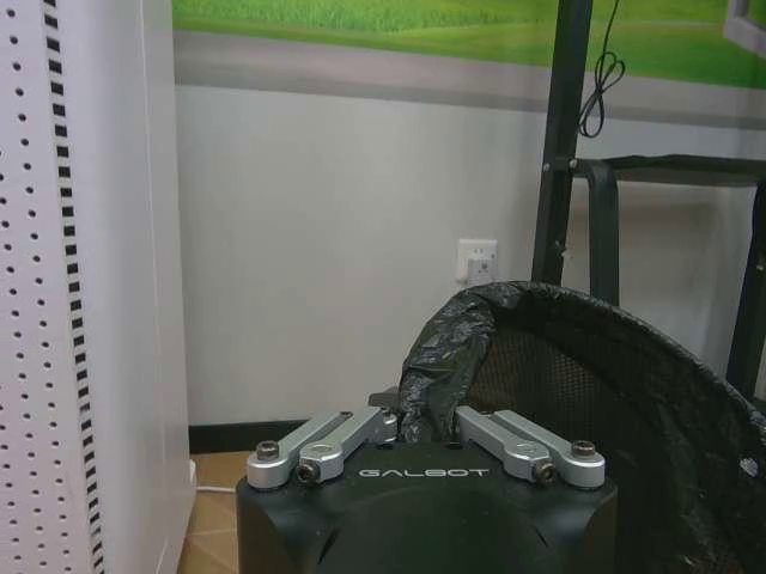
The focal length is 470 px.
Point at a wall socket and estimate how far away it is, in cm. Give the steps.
Pixel: (476, 254)
Opposite edges: (457, 263), (497, 263)
Span in pixels = 497 - 457 = 40 px
Real span: about 8.3 cm
Depth = focal length * real span / span in pixels = 470 * 8.3 / 40 = 97.5 cm
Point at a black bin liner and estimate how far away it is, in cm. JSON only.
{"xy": [548, 353], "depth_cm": 28.4}
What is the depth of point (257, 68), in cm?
81.7
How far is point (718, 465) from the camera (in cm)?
25.6
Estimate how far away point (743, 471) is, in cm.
24.8
